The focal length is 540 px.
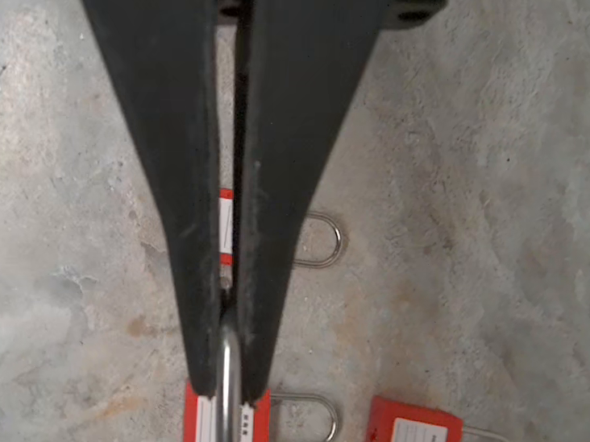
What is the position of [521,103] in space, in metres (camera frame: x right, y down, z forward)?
(0.134, -0.066, 0.363)

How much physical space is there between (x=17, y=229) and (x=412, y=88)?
244 millimetres

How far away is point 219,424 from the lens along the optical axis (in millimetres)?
92

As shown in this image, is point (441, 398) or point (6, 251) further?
point (441, 398)

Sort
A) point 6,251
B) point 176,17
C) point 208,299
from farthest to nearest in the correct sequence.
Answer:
1. point 6,251
2. point 208,299
3. point 176,17

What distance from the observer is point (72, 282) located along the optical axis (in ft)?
0.95

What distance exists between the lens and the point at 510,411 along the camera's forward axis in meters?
0.35

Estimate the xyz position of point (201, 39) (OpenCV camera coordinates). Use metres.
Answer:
(-0.013, -0.022, 0.071)

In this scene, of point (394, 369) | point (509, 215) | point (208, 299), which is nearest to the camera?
point (208, 299)

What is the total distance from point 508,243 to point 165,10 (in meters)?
0.32

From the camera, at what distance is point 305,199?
8.4cm

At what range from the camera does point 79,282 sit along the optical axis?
0.949 ft

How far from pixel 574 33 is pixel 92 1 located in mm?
374

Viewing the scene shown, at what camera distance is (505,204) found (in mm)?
355

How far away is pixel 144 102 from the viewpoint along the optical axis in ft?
0.24

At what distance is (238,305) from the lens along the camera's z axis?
92 mm

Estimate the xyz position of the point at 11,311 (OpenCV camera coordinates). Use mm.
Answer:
(-158, 47, 279)

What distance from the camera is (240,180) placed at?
0.279ft

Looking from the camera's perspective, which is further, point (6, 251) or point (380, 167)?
point (380, 167)

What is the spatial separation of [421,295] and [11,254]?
238 millimetres

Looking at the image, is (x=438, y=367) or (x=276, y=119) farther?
(x=438, y=367)
